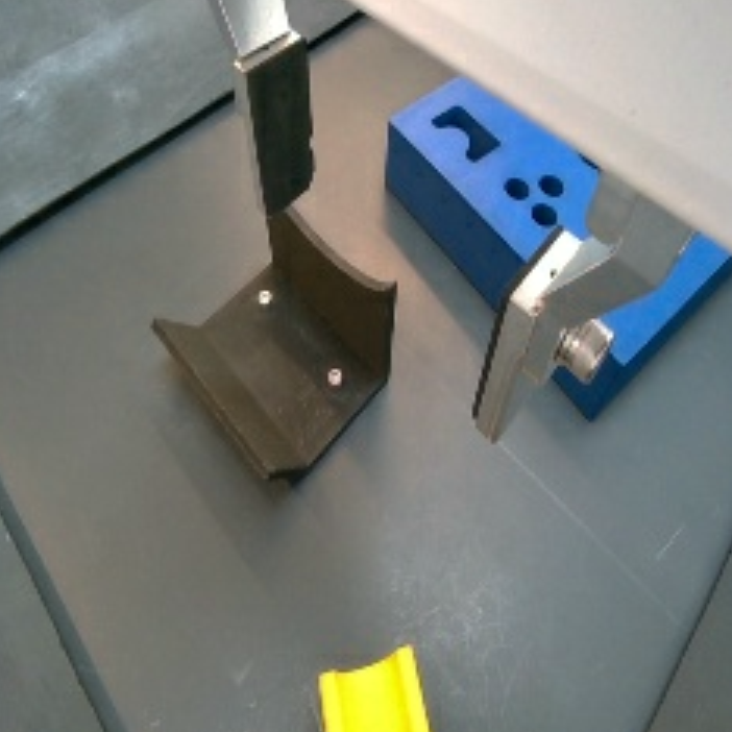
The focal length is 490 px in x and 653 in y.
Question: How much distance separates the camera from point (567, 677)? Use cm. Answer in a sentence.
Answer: The estimated depth of point (567, 677) from the camera is 26.2 cm.

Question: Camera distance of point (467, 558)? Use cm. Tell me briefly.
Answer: Looking through the camera, point (467, 558) is about 28.9 cm away.

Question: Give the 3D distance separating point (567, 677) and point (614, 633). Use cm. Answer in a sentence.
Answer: A string stretched from point (567, 677) to point (614, 633) would measure 3.5 cm.

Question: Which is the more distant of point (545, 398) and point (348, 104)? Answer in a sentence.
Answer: Between point (545, 398) and point (348, 104), the one lying at greater depth is point (348, 104).

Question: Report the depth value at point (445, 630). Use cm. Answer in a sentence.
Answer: Relative to the camera, point (445, 630) sits at a depth of 27.1 cm.

